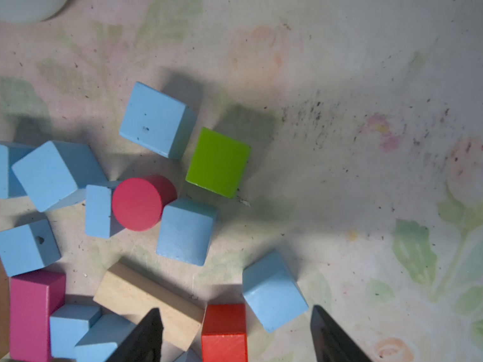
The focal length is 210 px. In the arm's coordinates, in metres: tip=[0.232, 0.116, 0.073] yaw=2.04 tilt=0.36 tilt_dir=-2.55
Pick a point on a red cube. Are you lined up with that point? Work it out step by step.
Red cube: at (224, 335)
Going straight down, the gripper lands at: (236, 257)
Offset right in the image ≈ -0.006 m
Offset up in the image ≈ -0.037 m
Image right, in the arm's axes = (cos(yaw), sin(yaw)) = (cos(2.04), sin(2.04)) = (-0.452, 0.892)
Image up, in the arm's axes = (-sin(yaw), cos(yaw)) = (-0.892, -0.452)
Move = offset right × image right + offset up × image up = -0.006 × (-0.452, 0.892) + (-0.037) × (-0.892, -0.452) = (0.036, 0.011) m
Target = tip + move = (0.232, 0.116) + (0.036, 0.011) = (0.268, 0.127) m
Distance to move = √(0.036² + 0.011²) = 0.038 m
Lined up (within 0.02 m)? 0.038 ≥ 0.02, so no
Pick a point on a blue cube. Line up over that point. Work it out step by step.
Blue cube: at (273, 290)
Going straight down, the gripper lands at: (236, 257)
Offset right in the image ≈ 0.023 m
Offset up in the image ≈ -0.008 m
Image right, in the arm's axes = (cos(yaw), sin(yaw)) = (cos(2.04), sin(2.04)) = (-0.452, 0.892)
Image up, in the arm's axes = (-sin(yaw), cos(yaw)) = (-0.892, -0.452)
Move = offset right × image right + offset up × image up = 0.023 × (-0.452, 0.892) + (-0.008) × (-0.892, -0.452) = (-0.003, 0.024) m
Target = tip + move = (0.232, 0.116) + (-0.003, 0.024) = (0.229, 0.140) m
Distance to move = √((-0.003)² + 0.024²) = 0.024 m
Lined up before moving (within 0.02 m)? 0.024 ≥ 0.02, so no
